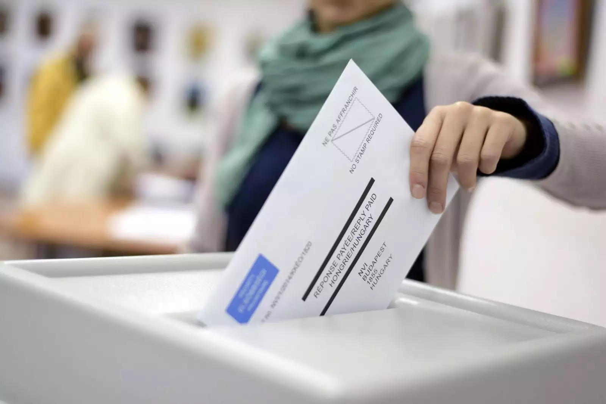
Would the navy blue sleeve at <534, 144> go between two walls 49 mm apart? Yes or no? No
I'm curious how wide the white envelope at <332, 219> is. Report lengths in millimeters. 142 mm
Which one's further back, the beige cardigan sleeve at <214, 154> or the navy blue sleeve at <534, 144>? The beige cardigan sleeve
